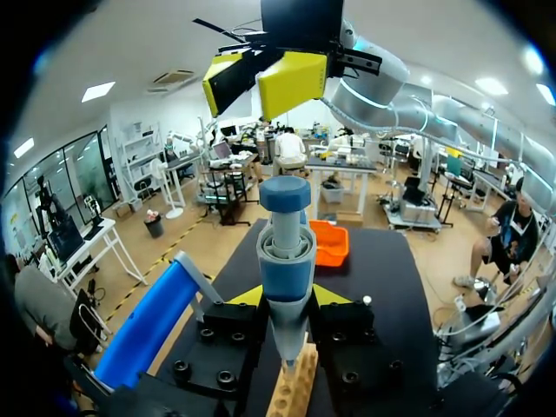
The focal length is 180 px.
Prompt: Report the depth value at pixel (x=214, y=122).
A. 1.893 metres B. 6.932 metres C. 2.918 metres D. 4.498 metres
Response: C

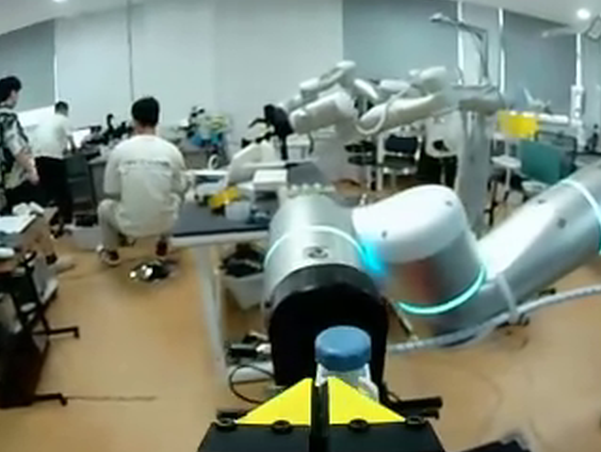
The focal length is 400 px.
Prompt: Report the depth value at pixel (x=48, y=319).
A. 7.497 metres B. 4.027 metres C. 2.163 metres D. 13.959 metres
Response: C

